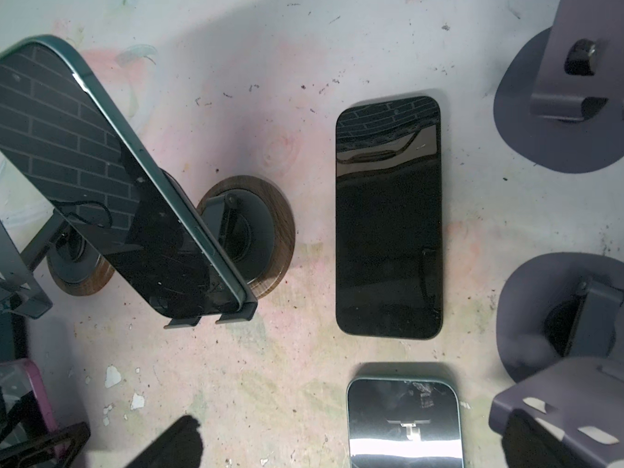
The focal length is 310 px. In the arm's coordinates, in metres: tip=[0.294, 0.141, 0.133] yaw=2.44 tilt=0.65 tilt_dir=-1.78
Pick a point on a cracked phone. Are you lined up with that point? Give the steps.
Cracked phone: at (406, 446)
Where the gripper would land if lowered straight down: (404, 347)
Gap right in the image ≈ 0.001 m
Gap up in the image ≈ -0.055 m
Image right, in the arm's axes = (cos(yaw), sin(yaw)) = (cos(2.44), sin(2.44)) = (-0.764, 0.645)
Image up, in the arm's axes = (-sin(yaw), cos(yaw)) = (-0.645, -0.764)
Move = gap right × image right + gap up × image up = 0.001 × (-0.764, 0.645) + (-0.055) × (-0.645, -0.764) = (0.035, 0.043) m
Goal = tip + move = (0.294, 0.141) + (0.035, 0.043) = (0.329, 0.184) m
Length of the move = √(0.035² + 0.043²) = 0.055 m
Lined up (within 0.02 m)? 0.055 ≥ 0.02, so no
